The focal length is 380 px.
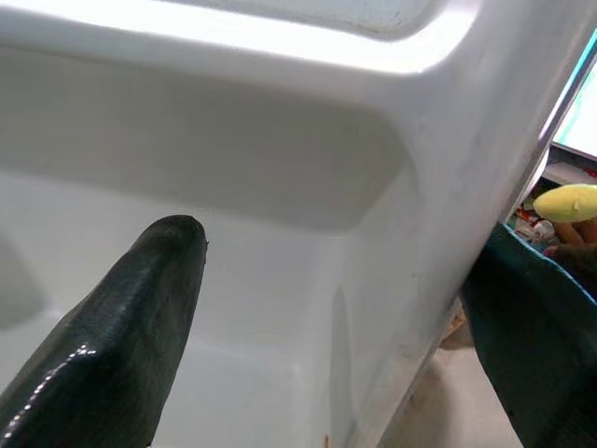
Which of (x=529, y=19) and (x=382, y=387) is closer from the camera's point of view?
(x=529, y=19)

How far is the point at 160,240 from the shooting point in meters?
0.076

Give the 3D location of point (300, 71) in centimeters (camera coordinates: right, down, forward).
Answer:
(0.1, -2.7, 6.7)

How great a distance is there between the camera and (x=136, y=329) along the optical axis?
0.207 ft

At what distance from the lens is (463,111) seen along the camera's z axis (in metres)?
0.068

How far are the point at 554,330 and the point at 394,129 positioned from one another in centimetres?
4.5

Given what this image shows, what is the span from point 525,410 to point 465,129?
53mm

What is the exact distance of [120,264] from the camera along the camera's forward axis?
0.065 m

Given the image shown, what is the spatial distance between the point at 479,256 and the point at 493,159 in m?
0.024

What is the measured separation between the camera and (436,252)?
0.247 feet

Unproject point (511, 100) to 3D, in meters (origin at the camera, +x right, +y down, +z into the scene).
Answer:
(0.038, -0.021, 0.065)

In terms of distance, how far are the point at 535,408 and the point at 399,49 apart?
0.222 ft

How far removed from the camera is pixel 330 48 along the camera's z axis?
0.222 ft

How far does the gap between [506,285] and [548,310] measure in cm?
1.2

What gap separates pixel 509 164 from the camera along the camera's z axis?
70 mm

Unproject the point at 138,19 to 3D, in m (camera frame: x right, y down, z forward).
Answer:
(-0.030, -0.039, 0.071)

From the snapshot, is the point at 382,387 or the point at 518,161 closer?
the point at 518,161

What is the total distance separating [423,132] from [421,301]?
0.034 m

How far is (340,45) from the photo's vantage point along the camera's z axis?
0.067 m

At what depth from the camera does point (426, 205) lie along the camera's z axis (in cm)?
7.6
